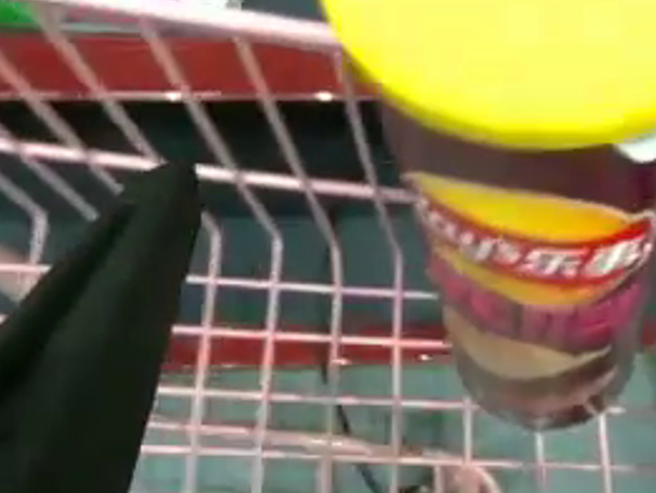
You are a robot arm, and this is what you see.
- Give a pixel on a can, and its distance along the optical axis in meters. Not visible? Then just say "skip".
- 539,277, 0.144 metres
- camera to the spot at 581,303 distance pls
- approx. 0.154 metres
- Estimate how far from the lens the spot at 612,11 is.
- approx. 0.106 metres
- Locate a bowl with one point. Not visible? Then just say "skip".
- skip
